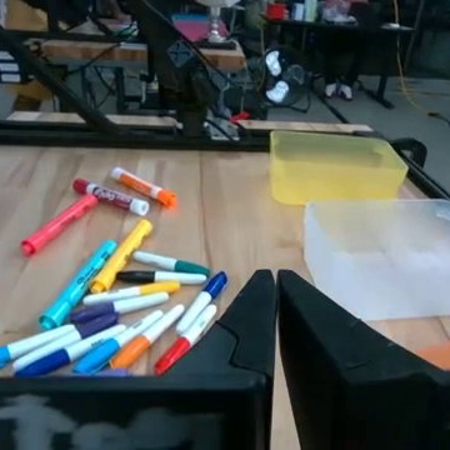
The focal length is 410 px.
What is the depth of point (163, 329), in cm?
34.8
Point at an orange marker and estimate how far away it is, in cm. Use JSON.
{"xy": [128, 355], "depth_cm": 31.9}
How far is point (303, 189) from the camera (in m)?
0.56
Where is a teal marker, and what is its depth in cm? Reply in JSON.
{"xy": [53, 318], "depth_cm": 33.8}
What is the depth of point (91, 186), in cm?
53.7
